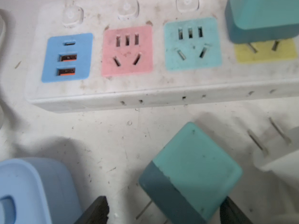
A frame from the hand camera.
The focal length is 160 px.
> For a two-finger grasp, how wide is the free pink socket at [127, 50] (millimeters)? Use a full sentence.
From the image, the width of the free pink socket at [127, 50] is estimated at 34 mm.
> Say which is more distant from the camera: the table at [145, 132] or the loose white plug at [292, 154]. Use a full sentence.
Between the table at [145, 132] and the loose white plug at [292, 154], the one lying at greater depth is the table.
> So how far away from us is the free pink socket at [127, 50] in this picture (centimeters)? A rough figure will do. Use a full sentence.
From where the picture was taken, the free pink socket at [127, 50] is about 11 cm away.
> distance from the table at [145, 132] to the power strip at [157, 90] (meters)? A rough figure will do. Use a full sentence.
Taking depth into account, the table at [145, 132] and the power strip at [157, 90] are 0.04 m apart.
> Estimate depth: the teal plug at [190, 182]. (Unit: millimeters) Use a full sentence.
The z-distance from the camera to the teal plug at [190, 182] is 77 mm.
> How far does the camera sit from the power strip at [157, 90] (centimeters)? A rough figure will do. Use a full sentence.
The power strip at [157, 90] is at a depth of 10 cm.
